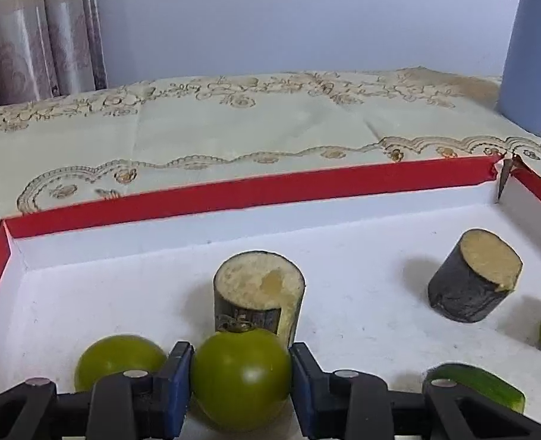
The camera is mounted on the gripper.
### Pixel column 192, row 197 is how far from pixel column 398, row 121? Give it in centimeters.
26cm

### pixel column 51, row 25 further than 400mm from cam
Yes

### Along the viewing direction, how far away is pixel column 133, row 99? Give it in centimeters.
46cm

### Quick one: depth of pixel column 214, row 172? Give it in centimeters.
31cm

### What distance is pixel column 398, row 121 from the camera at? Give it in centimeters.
41cm

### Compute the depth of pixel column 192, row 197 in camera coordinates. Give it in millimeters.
229mm

